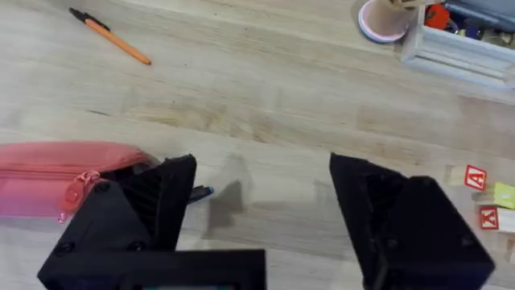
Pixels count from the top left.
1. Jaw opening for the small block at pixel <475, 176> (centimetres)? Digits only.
2.8
